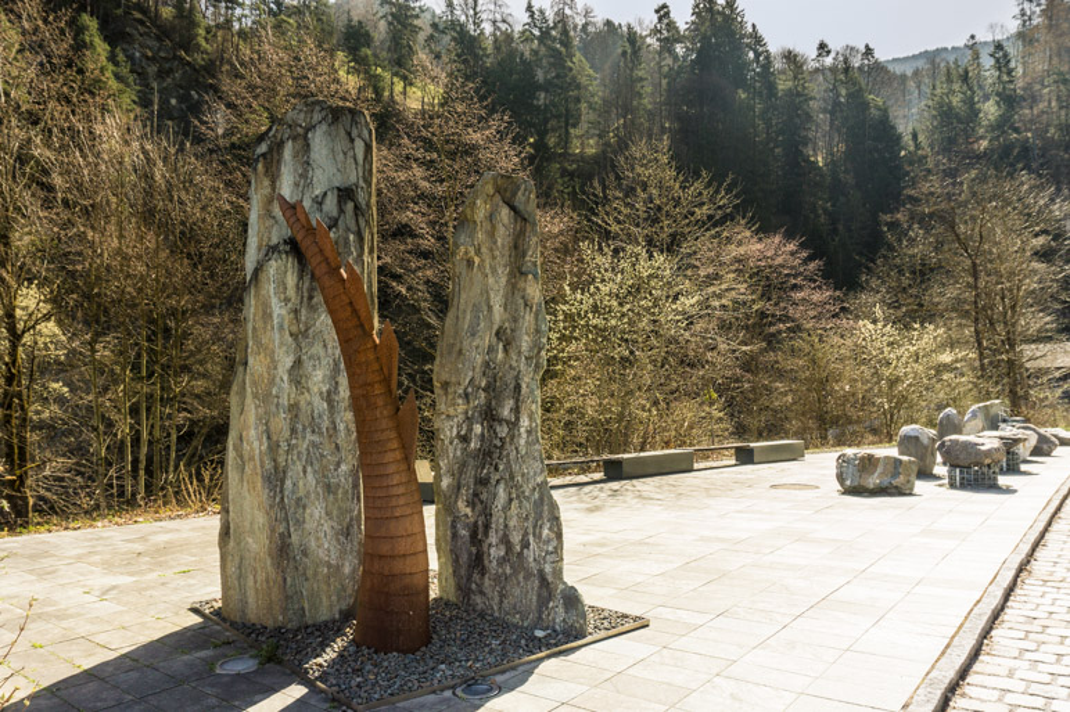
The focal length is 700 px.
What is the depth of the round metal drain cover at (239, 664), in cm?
425.0
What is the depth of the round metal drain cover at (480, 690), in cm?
388.5
